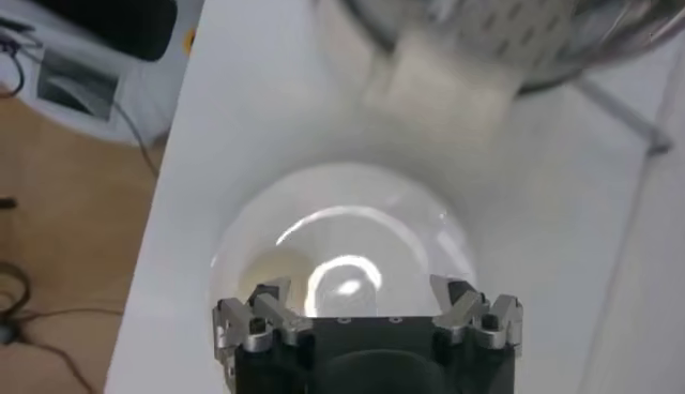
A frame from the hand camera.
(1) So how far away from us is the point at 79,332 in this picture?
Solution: 109.9 centimetres.
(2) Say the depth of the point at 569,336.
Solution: 45.2 centimetres.
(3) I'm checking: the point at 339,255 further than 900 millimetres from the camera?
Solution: No.
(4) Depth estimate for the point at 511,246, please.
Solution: 43.7 centimetres.
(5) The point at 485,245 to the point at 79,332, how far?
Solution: 125.6 centimetres.
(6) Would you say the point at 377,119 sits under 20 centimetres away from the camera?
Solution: No.
